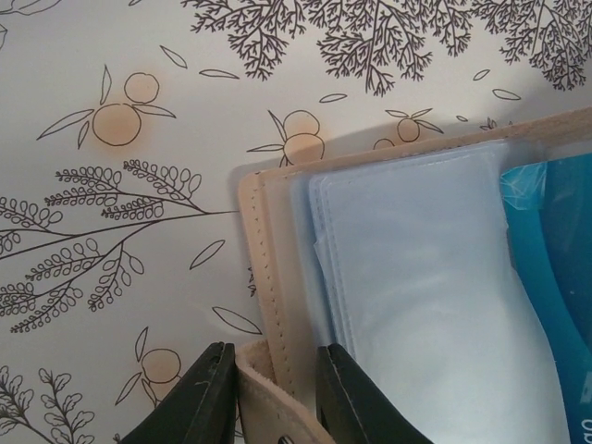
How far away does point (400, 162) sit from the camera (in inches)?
3.92

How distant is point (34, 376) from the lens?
90mm

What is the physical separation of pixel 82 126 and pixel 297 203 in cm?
5.6

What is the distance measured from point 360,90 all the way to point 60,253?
0.087 metres

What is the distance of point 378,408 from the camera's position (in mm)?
63

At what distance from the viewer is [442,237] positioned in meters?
0.101

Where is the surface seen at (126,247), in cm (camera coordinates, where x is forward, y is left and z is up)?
(9.6, 4.2, -0.6)

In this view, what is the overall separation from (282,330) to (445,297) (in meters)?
0.041

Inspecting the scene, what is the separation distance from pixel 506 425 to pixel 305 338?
56 millimetres

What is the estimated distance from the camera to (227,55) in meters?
0.102

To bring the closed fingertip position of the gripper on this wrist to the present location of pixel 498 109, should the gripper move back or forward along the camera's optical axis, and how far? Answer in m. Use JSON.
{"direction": "forward", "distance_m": 0.024}

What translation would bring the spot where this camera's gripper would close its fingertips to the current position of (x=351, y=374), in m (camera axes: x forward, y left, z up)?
(-0.020, -0.015, 0.006)

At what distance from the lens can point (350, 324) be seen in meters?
0.098

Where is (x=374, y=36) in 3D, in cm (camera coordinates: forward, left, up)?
(11.1, -2.1, 5.1)

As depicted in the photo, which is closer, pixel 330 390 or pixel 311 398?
pixel 330 390

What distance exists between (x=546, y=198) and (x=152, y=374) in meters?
0.106

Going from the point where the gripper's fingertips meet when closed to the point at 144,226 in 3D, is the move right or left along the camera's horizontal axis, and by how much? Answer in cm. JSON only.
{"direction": "left", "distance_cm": 3.3}

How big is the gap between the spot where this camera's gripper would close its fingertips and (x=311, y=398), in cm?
1.4

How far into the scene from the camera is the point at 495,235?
10.4cm

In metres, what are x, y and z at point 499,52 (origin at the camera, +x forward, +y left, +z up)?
(0.119, -0.059, 0.049)

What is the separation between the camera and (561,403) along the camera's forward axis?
0.107 meters

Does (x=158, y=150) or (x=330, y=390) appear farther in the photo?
(x=158, y=150)

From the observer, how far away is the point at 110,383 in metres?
0.094
